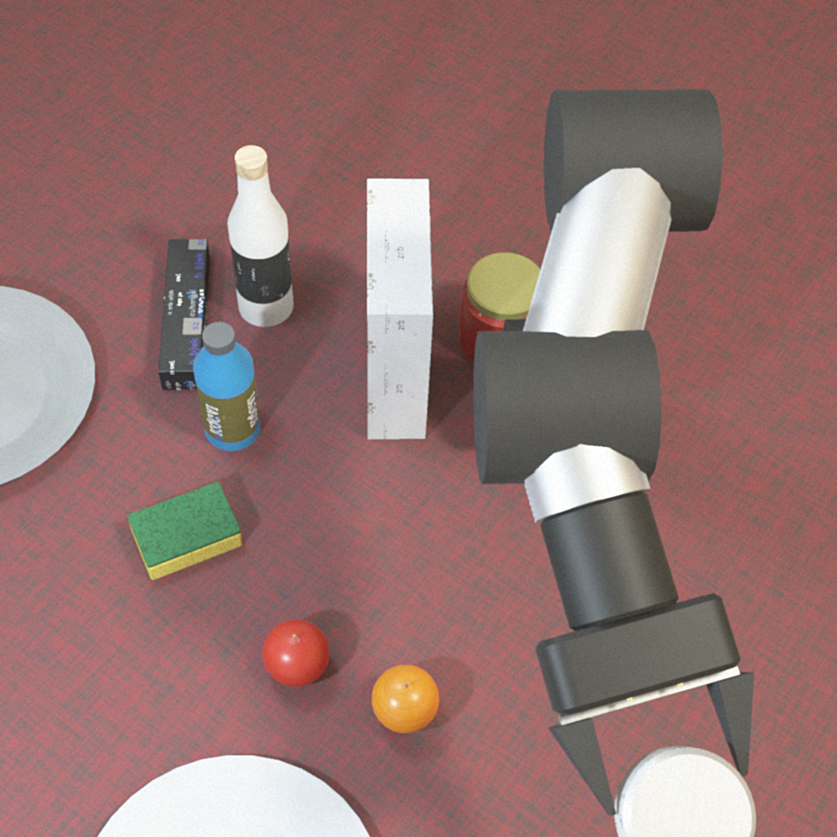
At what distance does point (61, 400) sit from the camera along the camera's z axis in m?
1.434

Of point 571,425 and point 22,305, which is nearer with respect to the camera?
point 571,425

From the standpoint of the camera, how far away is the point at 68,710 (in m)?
1.263

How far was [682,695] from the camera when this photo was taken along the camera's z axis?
128.8cm

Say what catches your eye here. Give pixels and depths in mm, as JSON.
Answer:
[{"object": "sponge", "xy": [185, 530], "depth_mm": 1332}]

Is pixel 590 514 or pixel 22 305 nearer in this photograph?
pixel 590 514

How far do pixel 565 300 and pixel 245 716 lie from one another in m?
0.551

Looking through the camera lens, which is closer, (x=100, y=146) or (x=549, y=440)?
(x=549, y=440)

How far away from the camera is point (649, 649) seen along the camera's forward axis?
877 millimetres

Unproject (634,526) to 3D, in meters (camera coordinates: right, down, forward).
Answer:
(0.138, 0.069, 0.885)

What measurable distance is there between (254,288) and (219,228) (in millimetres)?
163

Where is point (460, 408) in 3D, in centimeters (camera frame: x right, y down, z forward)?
(4.4, -1.0, 145.6)

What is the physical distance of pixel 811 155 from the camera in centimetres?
167.2

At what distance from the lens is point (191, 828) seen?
120.2 cm

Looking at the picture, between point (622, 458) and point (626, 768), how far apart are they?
1.512 ft

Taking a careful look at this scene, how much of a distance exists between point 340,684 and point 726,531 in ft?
1.365

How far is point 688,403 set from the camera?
57.79 inches

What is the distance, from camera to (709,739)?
49.82 inches
